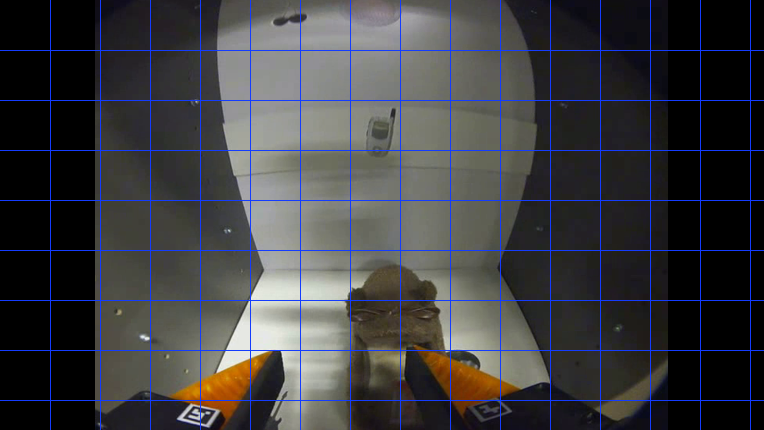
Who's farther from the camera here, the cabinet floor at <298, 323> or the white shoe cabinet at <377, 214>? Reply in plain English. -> The white shoe cabinet lies farther out.
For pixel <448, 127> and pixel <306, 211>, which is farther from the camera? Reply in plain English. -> Pixel <306, 211>, I'd say.
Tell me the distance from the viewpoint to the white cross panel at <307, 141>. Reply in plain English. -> Approximately 23.9 cm.
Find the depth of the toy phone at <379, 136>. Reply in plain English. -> 24.0 cm, roughly.
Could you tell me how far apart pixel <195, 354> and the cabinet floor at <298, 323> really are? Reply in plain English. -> It comes to 11.7 cm.
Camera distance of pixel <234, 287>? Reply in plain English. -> I'd say 23.9 cm.
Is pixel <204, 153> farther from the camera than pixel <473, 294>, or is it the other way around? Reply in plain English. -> That would be pixel <473, 294>.
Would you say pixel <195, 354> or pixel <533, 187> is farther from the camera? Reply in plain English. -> Pixel <533, 187> is more distant.
